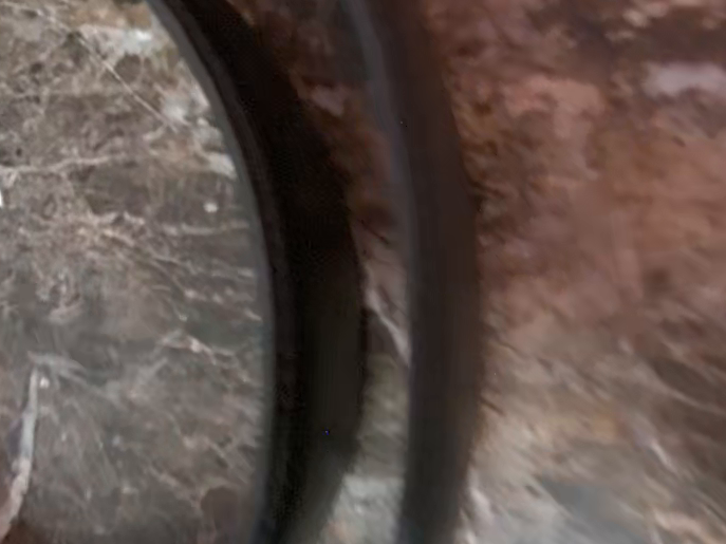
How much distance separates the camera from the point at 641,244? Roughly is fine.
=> About 12 centimetres
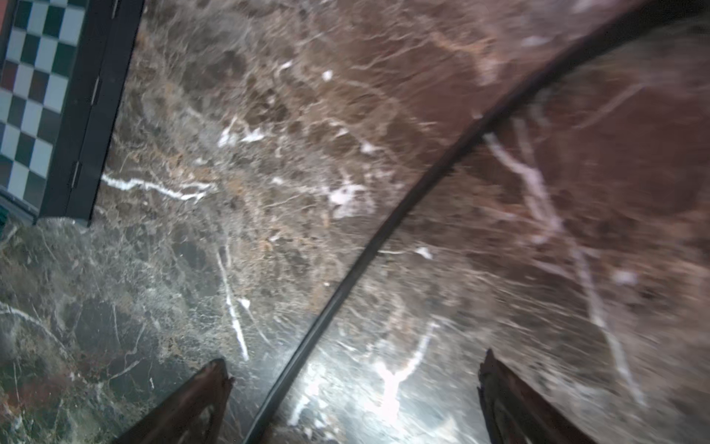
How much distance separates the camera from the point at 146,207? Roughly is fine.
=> About 23 centimetres
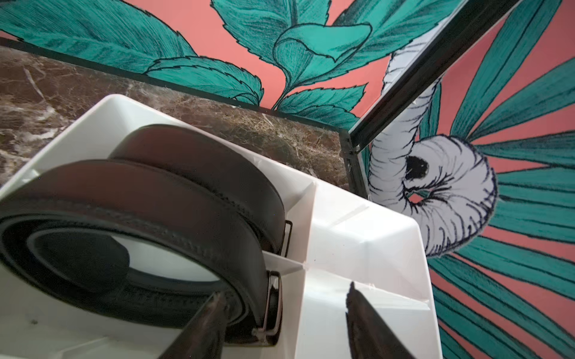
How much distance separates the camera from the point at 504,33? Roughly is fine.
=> About 23 centimetres
